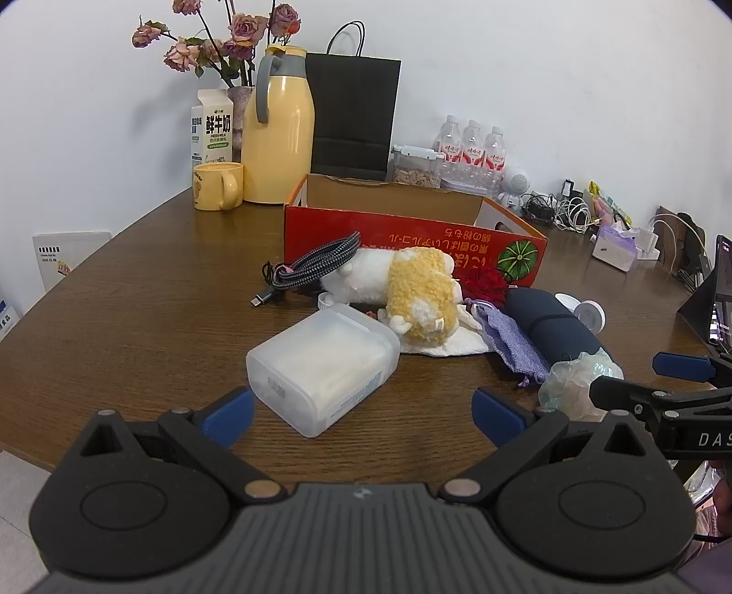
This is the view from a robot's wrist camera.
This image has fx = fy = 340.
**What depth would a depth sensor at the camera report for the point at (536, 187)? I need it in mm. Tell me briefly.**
Estimated at 864 mm.

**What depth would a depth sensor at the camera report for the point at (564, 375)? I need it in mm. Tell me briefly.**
Estimated at 212 mm.

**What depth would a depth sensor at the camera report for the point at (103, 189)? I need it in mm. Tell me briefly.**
Estimated at 764 mm.

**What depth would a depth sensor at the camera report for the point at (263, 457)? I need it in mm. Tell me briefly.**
Estimated at 176 mm.

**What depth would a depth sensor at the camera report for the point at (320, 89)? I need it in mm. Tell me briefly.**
Estimated at 630 mm.

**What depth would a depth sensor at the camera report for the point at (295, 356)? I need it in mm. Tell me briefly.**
Estimated at 197 mm.

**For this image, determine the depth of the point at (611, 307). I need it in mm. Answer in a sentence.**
That's 413 mm.

